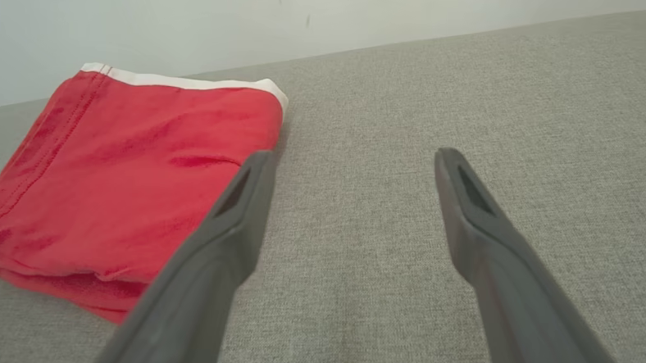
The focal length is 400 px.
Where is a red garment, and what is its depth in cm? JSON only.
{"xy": [136, 147], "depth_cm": 25.3}
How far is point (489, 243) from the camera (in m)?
0.079
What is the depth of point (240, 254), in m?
0.084
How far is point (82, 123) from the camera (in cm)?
26.5
